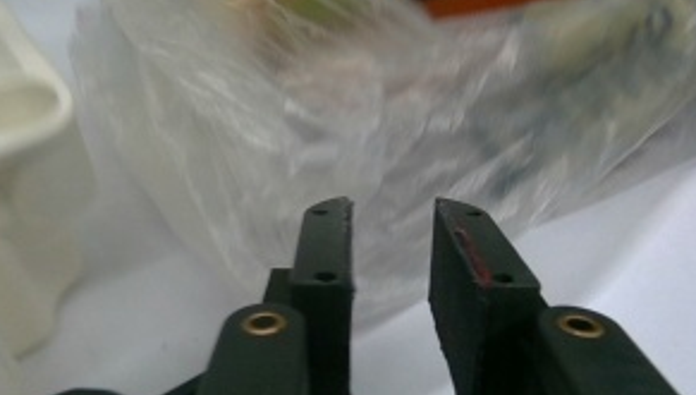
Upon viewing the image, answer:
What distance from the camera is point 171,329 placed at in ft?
0.506

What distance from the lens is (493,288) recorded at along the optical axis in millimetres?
72

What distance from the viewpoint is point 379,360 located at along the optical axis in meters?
0.156

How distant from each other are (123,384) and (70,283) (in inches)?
1.41

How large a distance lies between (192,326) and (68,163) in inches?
2.82

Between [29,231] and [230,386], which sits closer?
[230,386]

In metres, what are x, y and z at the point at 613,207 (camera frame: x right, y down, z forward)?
(0.111, 0.004, 0.217)

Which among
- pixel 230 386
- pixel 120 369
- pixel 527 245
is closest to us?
pixel 230 386

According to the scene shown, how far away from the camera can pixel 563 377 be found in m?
0.059

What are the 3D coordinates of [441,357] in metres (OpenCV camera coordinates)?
(0.029, 0.049, 0.159)

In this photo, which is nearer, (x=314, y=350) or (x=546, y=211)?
(x=314, y=350)

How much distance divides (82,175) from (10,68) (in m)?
0.026

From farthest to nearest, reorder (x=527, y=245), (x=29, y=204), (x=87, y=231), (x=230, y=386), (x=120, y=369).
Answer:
(x=527, y=245) → (x=87, y=231) → (x=120, y=369) → (x=29, y=204) → (x=230, y=386)

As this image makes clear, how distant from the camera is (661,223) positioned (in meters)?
0.215

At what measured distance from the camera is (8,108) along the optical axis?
0.316 feet

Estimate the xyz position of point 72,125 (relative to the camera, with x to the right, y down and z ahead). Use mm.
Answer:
(-53, -14, 99)

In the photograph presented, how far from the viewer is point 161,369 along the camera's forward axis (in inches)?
5.76

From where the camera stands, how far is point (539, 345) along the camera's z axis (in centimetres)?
6.8

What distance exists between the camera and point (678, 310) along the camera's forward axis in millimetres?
186

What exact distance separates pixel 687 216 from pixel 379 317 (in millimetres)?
149

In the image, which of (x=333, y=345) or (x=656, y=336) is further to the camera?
(x=656, y=336)

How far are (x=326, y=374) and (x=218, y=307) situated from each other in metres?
0.093
